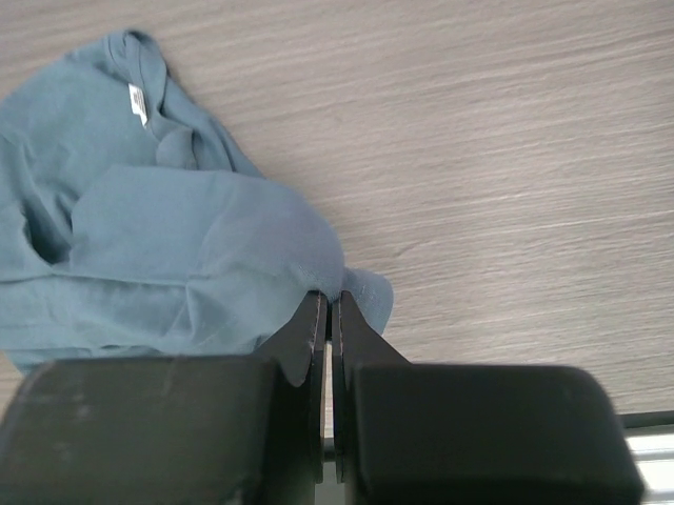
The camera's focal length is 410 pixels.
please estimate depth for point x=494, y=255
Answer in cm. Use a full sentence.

The estimated depth of point x=494, y=255 from the camera is 33.4 centimeters.

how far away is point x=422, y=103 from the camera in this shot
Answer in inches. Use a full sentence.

Point x=422, y=103 has a depth from the camera of 13.8 inches.

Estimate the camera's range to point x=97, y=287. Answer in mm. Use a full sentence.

Point x=97, y=287 has a depth from the camera of 320 millimeters.

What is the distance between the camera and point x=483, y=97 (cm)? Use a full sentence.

The range from the camera to point x=483, y=97 is 34.3 centimeters.

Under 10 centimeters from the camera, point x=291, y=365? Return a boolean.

True

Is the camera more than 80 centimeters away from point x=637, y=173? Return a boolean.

False

